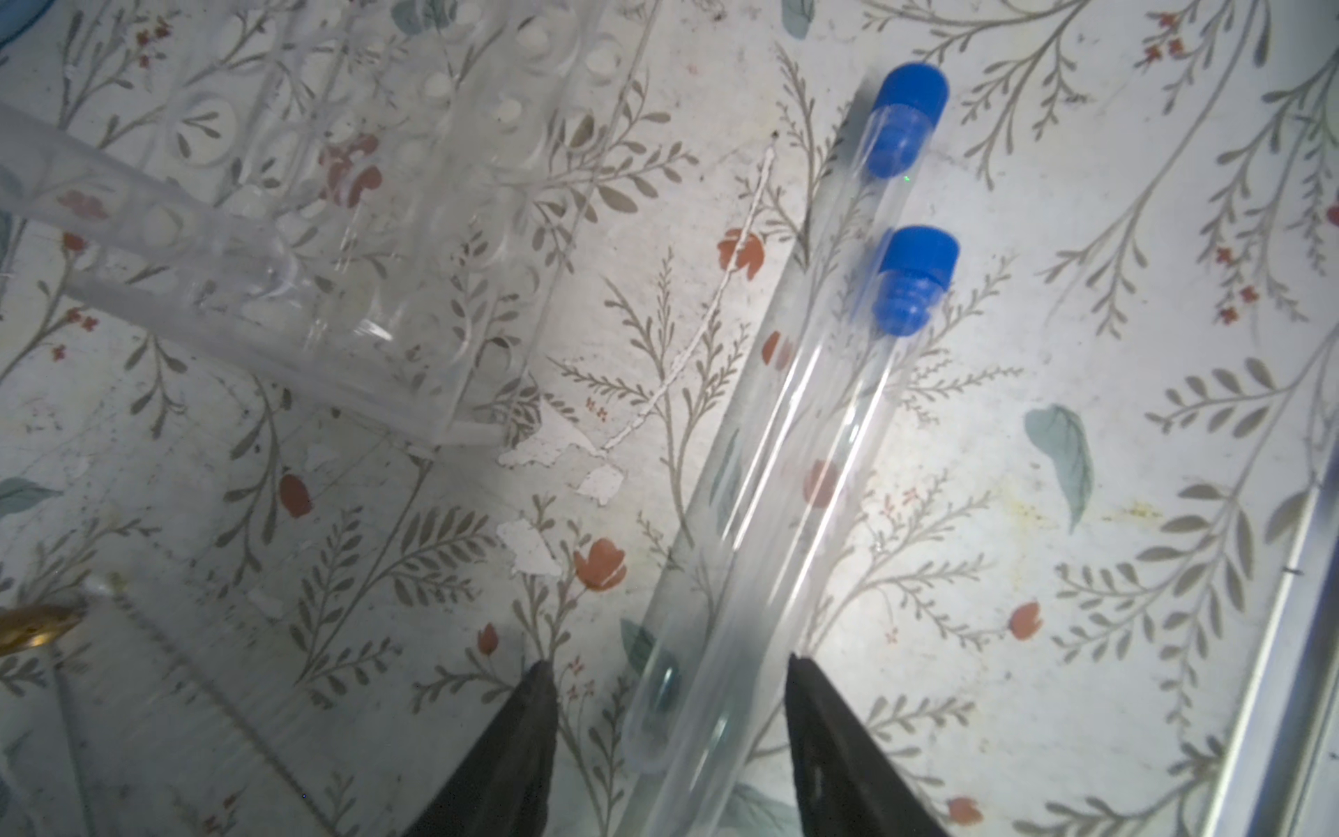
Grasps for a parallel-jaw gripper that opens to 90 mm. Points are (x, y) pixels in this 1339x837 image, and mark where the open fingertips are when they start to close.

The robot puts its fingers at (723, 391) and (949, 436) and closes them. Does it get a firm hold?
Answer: No

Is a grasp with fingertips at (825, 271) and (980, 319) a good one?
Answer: Yes

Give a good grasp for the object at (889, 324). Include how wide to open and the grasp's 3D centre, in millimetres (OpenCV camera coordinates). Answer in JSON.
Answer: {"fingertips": [[829, 276], [987, 301]], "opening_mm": 38, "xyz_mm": [57, -29, 114]}

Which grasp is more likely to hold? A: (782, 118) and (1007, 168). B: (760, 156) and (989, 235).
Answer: A

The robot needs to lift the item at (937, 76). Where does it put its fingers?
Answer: [[820, 107], [966, 165]]

